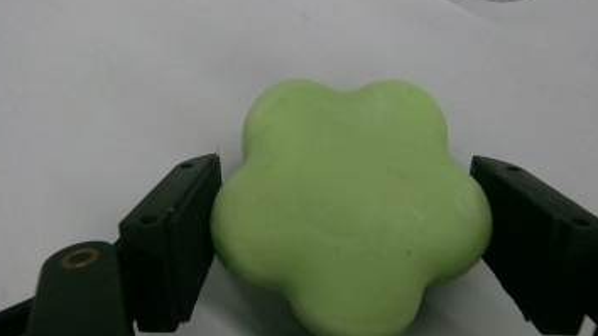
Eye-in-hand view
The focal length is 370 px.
(1) Width across the green flower-shaped soap, please. Don't use digits.
Solution: two inches
(2) Can you tell how far the green flower-shaped soap is from the camera? Don't use digits.
Solution: three inches
